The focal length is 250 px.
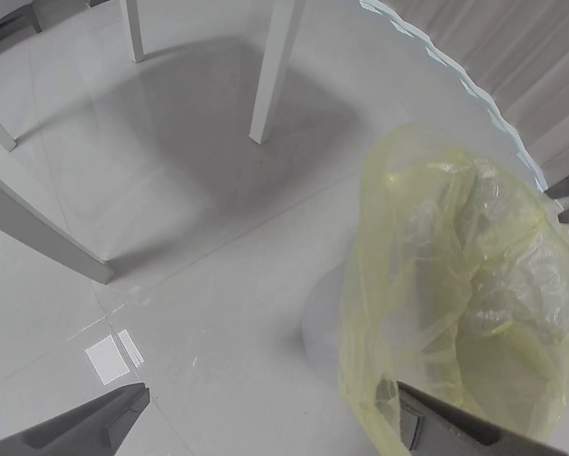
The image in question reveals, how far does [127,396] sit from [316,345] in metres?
0.29

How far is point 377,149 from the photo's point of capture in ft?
1.63

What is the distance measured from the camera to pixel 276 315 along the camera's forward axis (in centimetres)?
32.3

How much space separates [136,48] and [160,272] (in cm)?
50.3

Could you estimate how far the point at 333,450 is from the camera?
26.0 centimetres

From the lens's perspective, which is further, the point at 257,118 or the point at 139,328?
the point at 257,118

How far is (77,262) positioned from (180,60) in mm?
507

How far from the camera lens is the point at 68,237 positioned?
0.19 meters

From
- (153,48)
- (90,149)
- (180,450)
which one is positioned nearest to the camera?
(180,450)

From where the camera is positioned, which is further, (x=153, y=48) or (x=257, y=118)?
(x=153, y=48)

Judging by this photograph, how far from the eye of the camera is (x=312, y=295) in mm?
348

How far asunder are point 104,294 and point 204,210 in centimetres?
18.5

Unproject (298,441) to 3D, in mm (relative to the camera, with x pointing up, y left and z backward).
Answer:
(-278, -27, -256)

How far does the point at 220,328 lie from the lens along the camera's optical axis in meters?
0.30

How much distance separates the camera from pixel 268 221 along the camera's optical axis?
377 millimetres

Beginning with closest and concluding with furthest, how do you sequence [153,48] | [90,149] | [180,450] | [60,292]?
[180,450]
[60,292]
[90,149]
[153,48]

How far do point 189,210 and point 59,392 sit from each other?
12.44 inches

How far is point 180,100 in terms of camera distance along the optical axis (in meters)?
0.43

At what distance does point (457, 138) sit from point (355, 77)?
348 millimetres

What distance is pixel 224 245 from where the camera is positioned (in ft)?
1.13

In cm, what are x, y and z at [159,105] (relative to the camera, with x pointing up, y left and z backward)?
(24.3, 22.9, -41.9)

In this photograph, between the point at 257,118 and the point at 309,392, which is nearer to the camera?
the point at 309,392

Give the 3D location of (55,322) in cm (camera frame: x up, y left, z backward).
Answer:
(-11.7, 30.5, -23.1)
